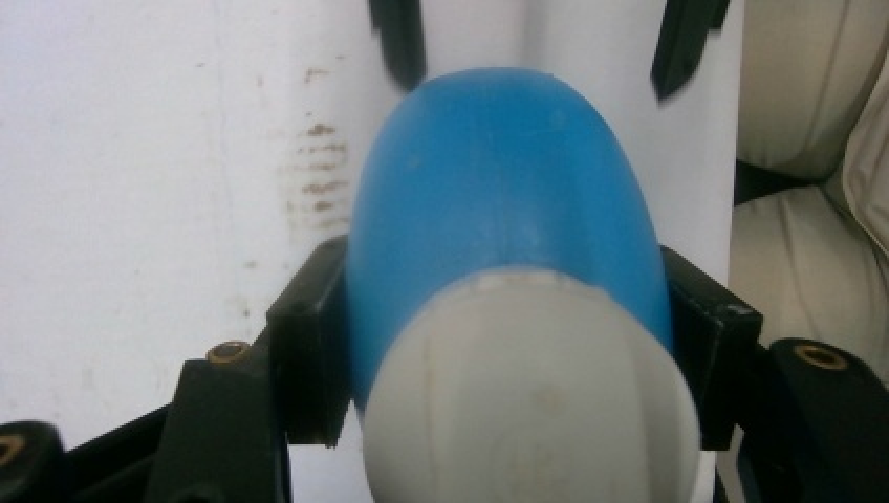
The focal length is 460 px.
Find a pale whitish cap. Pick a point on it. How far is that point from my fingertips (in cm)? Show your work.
Where the fingertips would meet: at (483, 281), depth ≈ 11.4 cm
Pale whitish cap: at (531, 409), depth ≈ 5.5 cm
Forward = object depth - fingertip depth = 5.5 - 11.4 = -5.9 cm
Right of the fingertips ≈ 0.1 cm
Down from the fingertips ≈ 1.2 cm
Distance = sqrt(forward^2 + right^2 + down^2) = sqrt((-5.9)^2 + 0.1^2 + 1.2^2) = 6.0 cm
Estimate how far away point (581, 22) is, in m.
0.252
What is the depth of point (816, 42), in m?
0.348
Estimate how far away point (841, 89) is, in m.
0.353
